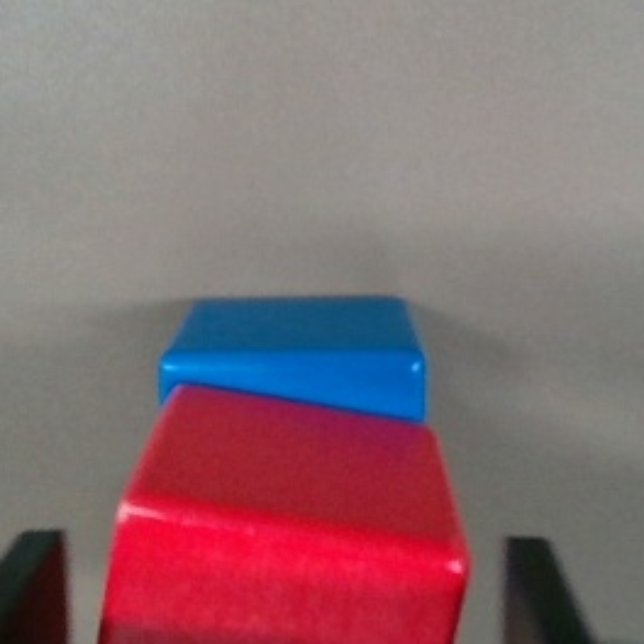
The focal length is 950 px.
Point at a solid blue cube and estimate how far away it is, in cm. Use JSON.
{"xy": [296, 352], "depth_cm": 17.4}
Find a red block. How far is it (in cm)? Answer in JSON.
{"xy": [279, 623], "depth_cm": 12.8}
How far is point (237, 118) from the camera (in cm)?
21.1
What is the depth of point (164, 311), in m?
0.217
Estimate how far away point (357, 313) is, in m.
0.202
